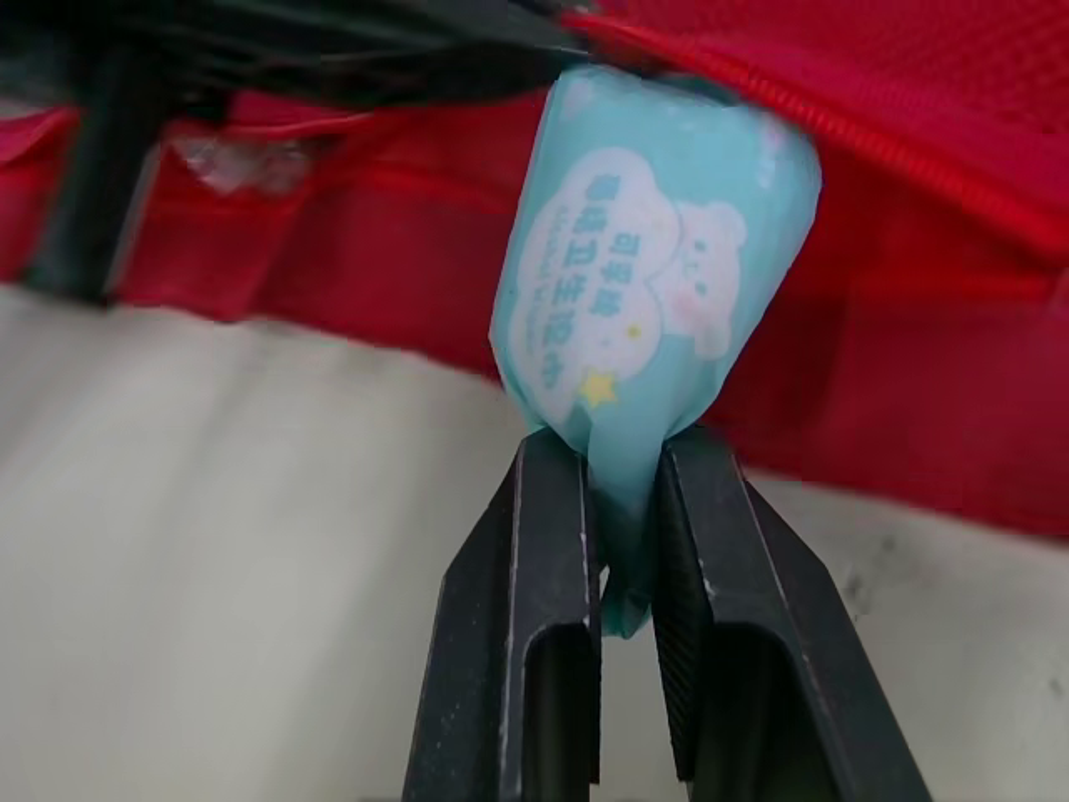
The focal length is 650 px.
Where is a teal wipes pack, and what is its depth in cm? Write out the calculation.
Location: (670, 199)
Endpoints: (498, 292), (720, 385)
Size in the image = sqrt((720 - 498)**2 + (385 - 292)**2) = 241 px
True size ~ 3.0 cm
Depth = focal length * true size / size in the image = 650 * 3.0 / 241 = 8.1 cm
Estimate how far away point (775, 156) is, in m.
0.08
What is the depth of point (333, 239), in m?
0.18
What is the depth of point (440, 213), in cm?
17.0
